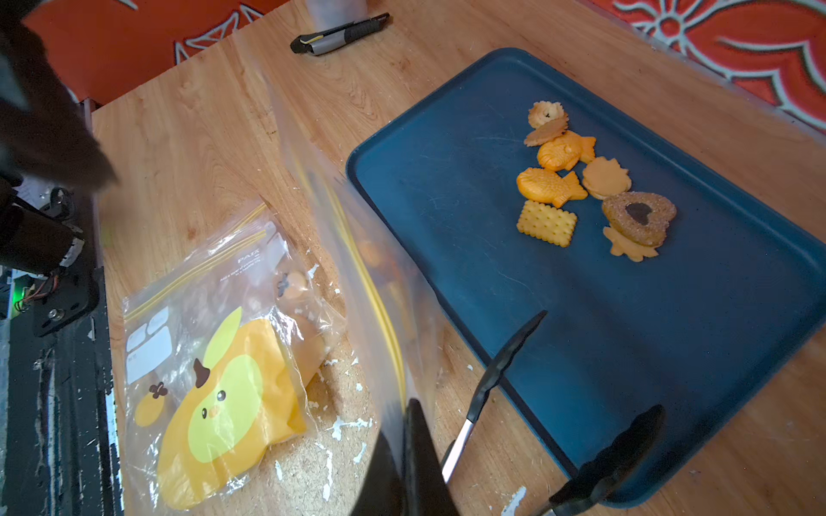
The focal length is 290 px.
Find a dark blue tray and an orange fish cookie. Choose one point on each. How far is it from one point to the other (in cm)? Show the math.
Dark blue tray: at (675, 330), depth ≈ 23.3 cm
Orange fish cookie: at (569, 147), depth ≈ 29.0 cm
Difference across the image ≈ 16.6 cm
Depth difference = 29.0 − 23.3 = 5.7 cm
Total distance = √(difference across the image² + depth difference²) = √(16.6² + 5.7²) = 17.6 cm
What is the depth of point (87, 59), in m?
0.48
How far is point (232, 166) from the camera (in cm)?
39.2
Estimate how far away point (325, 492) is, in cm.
23.5
